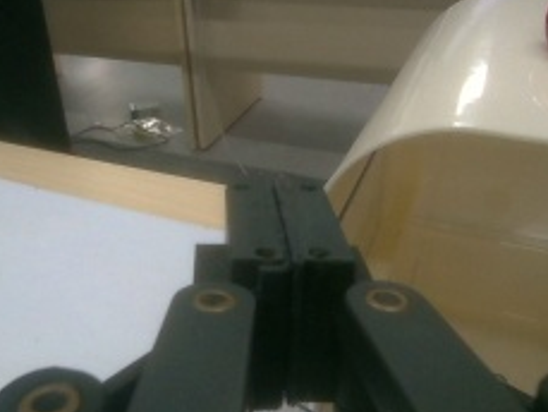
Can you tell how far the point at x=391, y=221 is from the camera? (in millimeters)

276 mm

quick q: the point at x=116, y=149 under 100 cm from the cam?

No

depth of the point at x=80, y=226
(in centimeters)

45.8 cm

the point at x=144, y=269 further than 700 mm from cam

No

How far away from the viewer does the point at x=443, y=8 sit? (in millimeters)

1375 mm

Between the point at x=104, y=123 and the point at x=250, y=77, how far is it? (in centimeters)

63.2 cm

